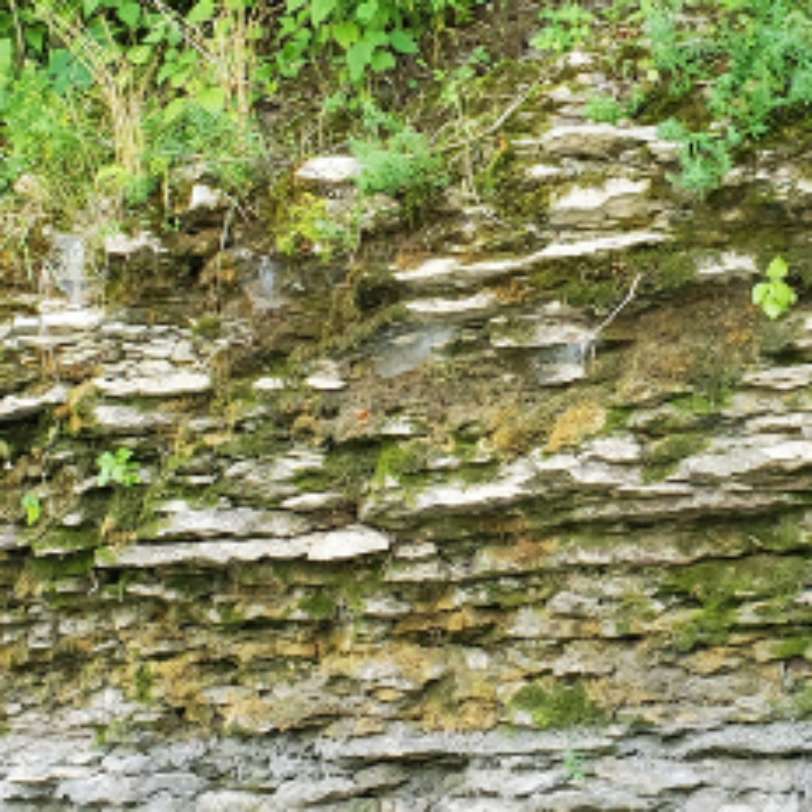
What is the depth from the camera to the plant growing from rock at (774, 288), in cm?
429.3
